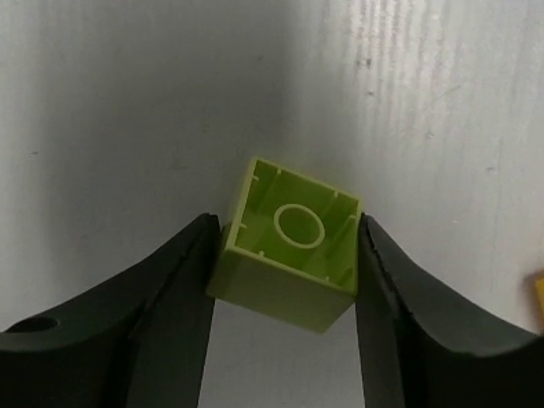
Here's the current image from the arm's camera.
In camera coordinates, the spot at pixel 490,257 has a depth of 0.155m.
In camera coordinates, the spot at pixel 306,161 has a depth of 0.147m.
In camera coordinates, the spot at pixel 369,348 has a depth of 0.063m.
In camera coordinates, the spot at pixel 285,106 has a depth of 0.142m.
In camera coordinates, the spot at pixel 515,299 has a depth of 0.160m.
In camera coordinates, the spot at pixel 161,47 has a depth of 0.137m.
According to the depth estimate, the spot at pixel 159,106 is 0.142m from the camera.
